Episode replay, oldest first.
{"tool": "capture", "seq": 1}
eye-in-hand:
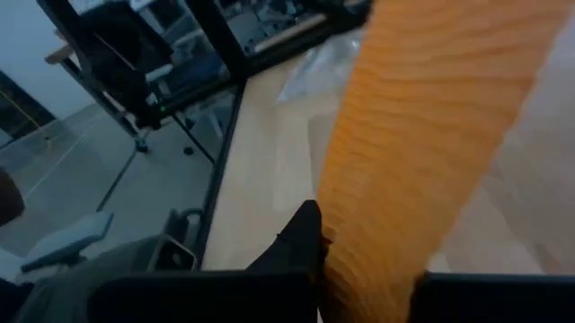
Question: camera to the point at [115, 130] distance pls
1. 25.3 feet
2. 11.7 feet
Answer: 2

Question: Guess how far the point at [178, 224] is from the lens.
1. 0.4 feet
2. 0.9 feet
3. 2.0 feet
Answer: 2

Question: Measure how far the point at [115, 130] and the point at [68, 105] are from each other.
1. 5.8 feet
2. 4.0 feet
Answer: 1

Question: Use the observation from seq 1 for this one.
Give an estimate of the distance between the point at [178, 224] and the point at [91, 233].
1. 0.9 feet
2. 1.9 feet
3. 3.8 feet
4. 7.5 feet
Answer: 2

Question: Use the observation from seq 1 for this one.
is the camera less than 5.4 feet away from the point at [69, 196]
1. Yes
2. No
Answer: 2

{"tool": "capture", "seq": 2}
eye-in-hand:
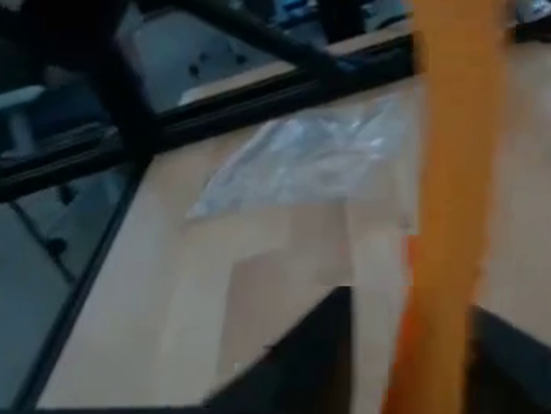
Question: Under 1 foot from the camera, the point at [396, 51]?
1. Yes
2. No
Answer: 2

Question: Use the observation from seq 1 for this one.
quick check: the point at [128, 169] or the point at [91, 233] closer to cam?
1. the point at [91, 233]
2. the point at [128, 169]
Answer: 1

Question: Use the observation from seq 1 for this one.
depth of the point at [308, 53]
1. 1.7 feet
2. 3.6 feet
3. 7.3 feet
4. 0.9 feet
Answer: 1

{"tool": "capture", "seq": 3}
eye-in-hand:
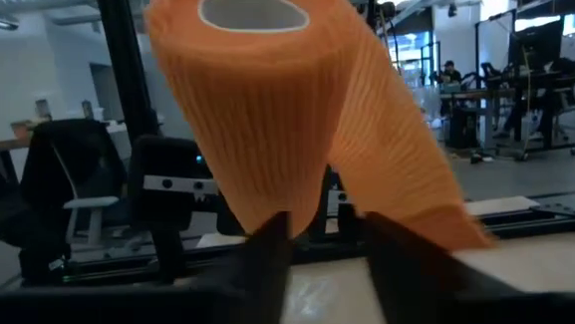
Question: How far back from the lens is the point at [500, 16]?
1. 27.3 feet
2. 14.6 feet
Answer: 2

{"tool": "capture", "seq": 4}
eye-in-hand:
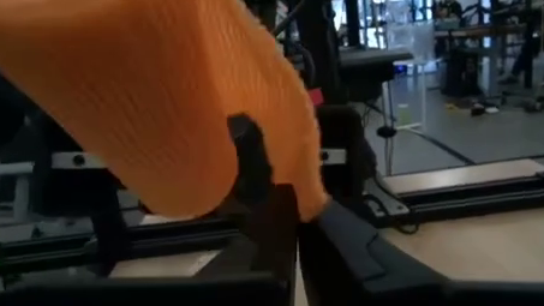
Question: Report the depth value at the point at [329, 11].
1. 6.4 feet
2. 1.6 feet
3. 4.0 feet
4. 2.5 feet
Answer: 2

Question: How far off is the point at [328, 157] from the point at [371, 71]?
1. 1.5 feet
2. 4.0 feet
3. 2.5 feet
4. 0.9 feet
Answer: 3

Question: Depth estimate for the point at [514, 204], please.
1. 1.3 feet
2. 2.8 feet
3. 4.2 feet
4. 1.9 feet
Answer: 4

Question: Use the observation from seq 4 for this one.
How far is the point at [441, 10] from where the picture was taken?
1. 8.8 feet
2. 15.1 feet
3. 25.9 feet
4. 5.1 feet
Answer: 2

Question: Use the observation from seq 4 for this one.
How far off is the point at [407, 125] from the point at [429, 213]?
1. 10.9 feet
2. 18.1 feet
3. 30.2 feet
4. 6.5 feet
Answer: 1

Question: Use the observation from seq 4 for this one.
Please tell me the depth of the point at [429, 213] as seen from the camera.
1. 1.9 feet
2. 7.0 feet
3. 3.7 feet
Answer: 1

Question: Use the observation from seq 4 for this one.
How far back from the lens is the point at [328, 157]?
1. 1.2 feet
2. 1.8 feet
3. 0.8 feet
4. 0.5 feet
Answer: 3

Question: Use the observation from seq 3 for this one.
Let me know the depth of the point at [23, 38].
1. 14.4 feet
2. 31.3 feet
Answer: 1

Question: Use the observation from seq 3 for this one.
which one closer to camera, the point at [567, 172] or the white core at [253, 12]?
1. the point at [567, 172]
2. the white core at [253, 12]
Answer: 2

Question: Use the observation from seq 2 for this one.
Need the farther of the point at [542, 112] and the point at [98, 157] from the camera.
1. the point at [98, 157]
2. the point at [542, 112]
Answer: 1

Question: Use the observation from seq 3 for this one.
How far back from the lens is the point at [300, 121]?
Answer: 0.3 feet

